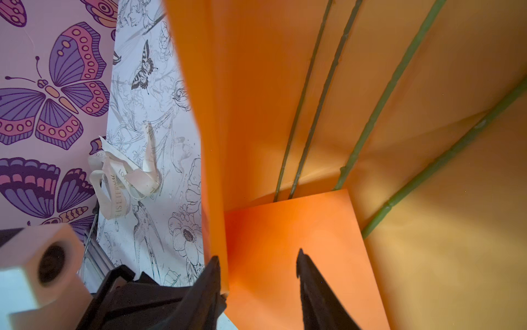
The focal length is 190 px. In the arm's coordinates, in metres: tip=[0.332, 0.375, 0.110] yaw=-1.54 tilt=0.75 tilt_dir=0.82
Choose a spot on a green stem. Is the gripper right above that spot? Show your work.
Green stem: pixel (396, 73)
Spot straight below the gripper: (308, 224)
Gap right in the picture ≈ 0.066 m
Gap up in the picture ≈ 0.112 m
Picture right, in the arm's axes = (cos(yaw), sin(yaw)) = (cos(-1.54), sin(-1.54)) = (0.031, -1.000)
Picture up, in the arm's axes = (-sin(yaw), cos(yaw)) = (1.000, 0.031)
Move = gap right × picture right + gap up × picture up = 0.066 × (0.031, -1.000) + 0.112 × (1.000, 0.031) = (0.114, -0.063) m
Goal = tip + move = (0.332, 0.375) + (0.114, -0.063) = (0.446, 0.312) m
Distance to move = √(0.114² + (-0.063)²) = 0.130 m
Lined up (within 0.02 m)? 0.130 ≥ 0.02, so no
